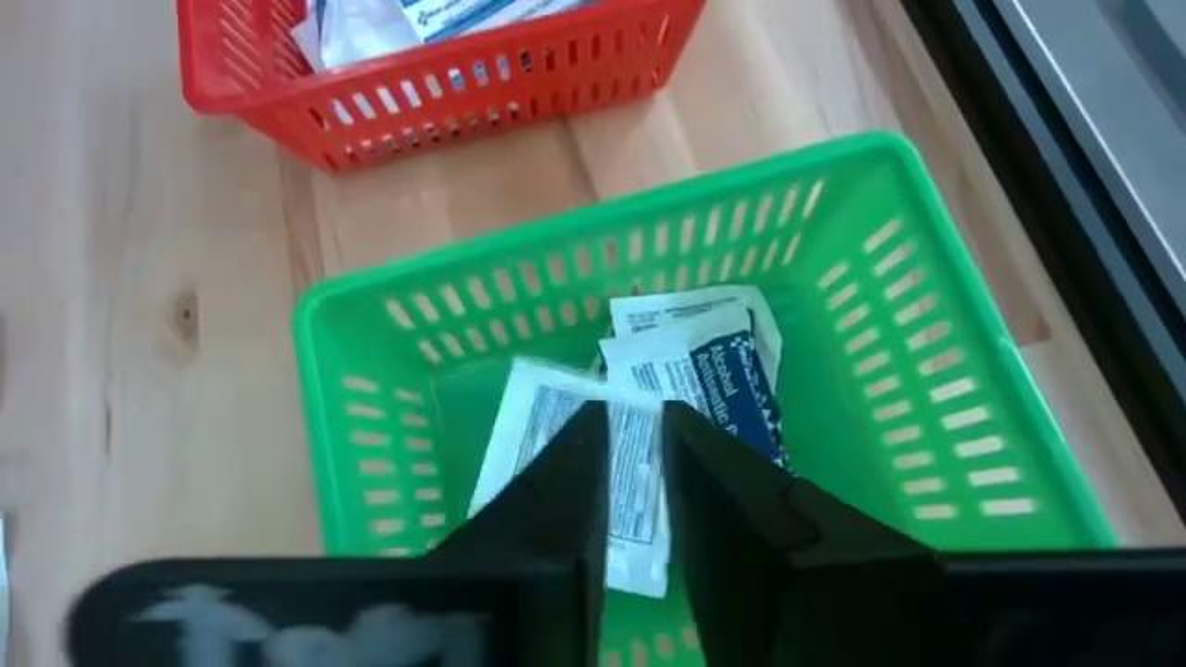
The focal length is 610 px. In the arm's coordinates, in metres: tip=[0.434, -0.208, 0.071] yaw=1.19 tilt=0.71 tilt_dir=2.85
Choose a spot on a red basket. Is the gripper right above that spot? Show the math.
Red basket: pixel (479, 84)
Where the gripper would land: (642, 466)
Error right in the image ~ -0.045 m
Error up in the image ~ 0.110 m
Image right, in the arm's axes = (cos(yaw), sin(yaw)) = (cos(1.19), sin(1.19)) = (0.372, 0.928)
Image up, in the arm's axes = (-sin(yaw), cos(yaw)) = (-0.928, 0.372)
Move = error right * image right + error up * image up = -0.045 * (0.372, 0.928) + 0.110 * (-0.928, 0.372) = (-0.119, -0.001) m
New position = tip + move = (0.434, -0.208) + (-0.119, -0.001) = (0.315, -0.209) m
Length of the move = sqrt((-0.119)**2 + (-0.001)**2) = 0.119 m
Lined up (within 0.02 m)? 0.119 >= 0.02, so no
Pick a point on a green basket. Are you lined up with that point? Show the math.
Green basket: pixel (920, 428)
Where the gripper would land: (642, 466)
Error right in the image ~ 0.074 m
Error up in the image ~ 0.011 m
Image right, in the arm's axes = (cos(yaw), sin(yaw)) = (cos(1.19), sin(1.19)) = (0.372, 0.928)
Image up, in the arm's axes = (-sin(yaw), cos(yaw)) = (-0.928, 0.372)
Move = error right * image right + error up * image up = 0.074 * (0.372, 0.928) + 0.011 * (-0.928, 0.372) = (0.017, 0.073) m
New position = tip + move = (0.434, -0.208) + (0.017, 0.073) = (0.451, -0.135) m
Length of the move = sqrt(0.017**2 + 0.073**2) = 0.075 m
Lined up (within 0.02 m)? 0.075 >= 0.02, so no
